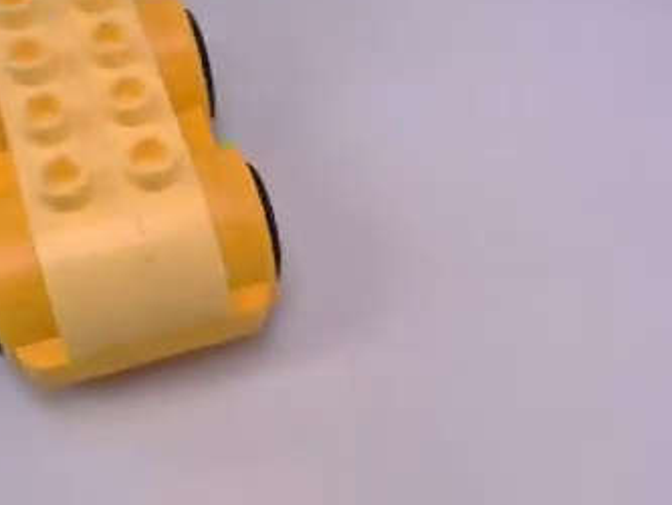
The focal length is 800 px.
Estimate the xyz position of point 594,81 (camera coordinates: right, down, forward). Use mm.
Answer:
(71, -46, 230)

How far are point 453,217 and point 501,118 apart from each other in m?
0.036

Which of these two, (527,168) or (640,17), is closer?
(527,168)

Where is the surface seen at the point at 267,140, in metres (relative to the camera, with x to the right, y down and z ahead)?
(-0.018, -0.028, 0.207)

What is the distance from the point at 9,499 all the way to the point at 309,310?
0.249 feet

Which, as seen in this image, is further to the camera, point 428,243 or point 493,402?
point 428,243

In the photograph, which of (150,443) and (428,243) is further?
(428,243)

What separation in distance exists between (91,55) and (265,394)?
0.077 metres

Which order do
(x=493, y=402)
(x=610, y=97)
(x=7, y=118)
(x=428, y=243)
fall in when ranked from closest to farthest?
(x=7, y=118) → (x=493, y=402) → (x=428, y=243) → (x=610, y=97)

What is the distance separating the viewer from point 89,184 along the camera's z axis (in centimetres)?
14.1

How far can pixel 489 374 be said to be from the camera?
0.177 meters

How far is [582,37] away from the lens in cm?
24.0

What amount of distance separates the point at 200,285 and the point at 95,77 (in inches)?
1.88

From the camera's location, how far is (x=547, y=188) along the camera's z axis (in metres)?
0.208

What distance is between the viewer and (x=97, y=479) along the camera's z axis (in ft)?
0.504

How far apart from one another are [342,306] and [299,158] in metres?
0.044

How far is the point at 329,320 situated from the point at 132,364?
0.047 m

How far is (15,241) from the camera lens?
0.142 metres

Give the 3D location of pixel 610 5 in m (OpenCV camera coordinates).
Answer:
(0.081, -0.072, 0.248)

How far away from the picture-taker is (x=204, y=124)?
0.173m

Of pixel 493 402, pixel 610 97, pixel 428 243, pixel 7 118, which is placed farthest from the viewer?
pixel 610 97

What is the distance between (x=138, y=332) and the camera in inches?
5.77

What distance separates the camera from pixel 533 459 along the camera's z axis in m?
0.167
